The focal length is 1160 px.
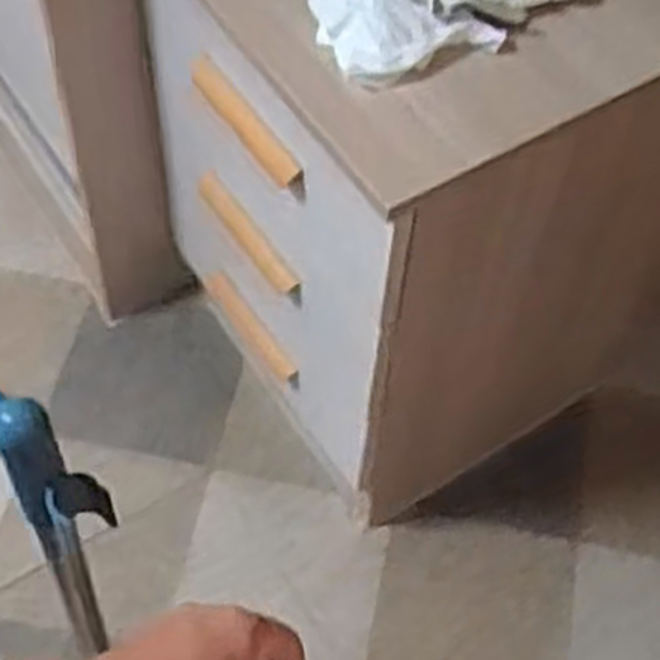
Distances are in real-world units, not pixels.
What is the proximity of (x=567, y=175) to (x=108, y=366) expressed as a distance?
2.505 ft

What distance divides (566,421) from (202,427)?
0.444 meters

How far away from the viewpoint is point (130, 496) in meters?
1.330

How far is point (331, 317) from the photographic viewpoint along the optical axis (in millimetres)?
1138

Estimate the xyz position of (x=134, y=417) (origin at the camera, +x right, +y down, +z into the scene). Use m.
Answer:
(-0.244, 0.108, 1.473)

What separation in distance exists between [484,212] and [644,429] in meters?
0.584

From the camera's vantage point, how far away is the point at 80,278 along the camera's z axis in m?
1.516

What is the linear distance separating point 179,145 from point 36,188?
46.7 cm

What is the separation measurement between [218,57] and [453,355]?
0.350 metres

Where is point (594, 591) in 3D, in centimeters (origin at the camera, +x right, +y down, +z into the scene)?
(29.4, 29.0, 129.0)

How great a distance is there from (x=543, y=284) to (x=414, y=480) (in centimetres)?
35.9

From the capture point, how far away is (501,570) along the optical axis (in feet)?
4.286

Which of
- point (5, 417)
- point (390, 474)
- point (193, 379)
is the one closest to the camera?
point (5, 417)

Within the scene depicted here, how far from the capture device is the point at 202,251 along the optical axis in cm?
124.8

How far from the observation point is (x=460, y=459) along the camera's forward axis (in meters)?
1.347

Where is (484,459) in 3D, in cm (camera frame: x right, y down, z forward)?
(18.4, 15.3, 137.4)

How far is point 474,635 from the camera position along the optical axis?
4.174 feet

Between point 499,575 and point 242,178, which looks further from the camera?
point 499,575

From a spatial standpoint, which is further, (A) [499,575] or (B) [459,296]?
(A) [499,575]

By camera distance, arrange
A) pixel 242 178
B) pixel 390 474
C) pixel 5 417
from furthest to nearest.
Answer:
pixel 390 474 > pixel 242 178 > pixel 5 417

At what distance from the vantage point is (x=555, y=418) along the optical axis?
1405 millimetres

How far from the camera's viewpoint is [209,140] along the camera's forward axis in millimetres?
1117

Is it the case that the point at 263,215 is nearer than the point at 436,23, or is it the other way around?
the point at 436,23
